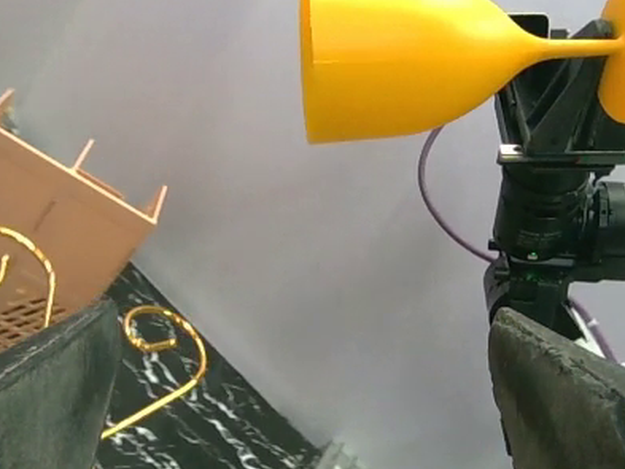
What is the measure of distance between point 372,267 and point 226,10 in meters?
0.408

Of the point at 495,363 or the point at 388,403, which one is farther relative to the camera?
the point at 388,403

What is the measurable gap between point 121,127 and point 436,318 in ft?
1.808

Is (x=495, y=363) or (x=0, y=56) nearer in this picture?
(x=495, y=363)

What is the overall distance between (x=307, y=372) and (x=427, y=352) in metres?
0.187

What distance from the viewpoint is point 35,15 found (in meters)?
0.895

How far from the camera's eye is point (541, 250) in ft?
1.453

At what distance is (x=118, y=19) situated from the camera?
92.4 centimetres

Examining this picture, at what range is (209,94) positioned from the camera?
89.3cm

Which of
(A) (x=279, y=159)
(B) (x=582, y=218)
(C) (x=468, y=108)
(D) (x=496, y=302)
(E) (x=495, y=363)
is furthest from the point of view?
(A) (x=279, y=159)

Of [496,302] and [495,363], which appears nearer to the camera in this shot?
[495,363]

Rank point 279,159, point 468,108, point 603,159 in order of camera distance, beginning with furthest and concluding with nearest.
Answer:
point 279,159 > point 603,159 > point 468,108

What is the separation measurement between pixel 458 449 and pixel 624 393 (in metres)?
0.871

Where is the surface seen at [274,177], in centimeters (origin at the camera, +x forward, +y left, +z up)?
(88.7, 5.4, 8.1)

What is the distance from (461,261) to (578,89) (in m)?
0.494

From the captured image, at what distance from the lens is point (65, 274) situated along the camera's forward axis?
57.1cm

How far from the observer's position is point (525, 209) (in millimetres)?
431

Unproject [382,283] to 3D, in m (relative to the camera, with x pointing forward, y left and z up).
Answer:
(0.869, -0.097, -0.069)

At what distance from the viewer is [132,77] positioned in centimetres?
93.4

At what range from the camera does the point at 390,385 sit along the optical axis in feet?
2.968

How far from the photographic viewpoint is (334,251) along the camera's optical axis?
0.881m

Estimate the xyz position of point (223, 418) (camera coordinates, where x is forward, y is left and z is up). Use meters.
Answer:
(0.836, 0.120, -0.249)
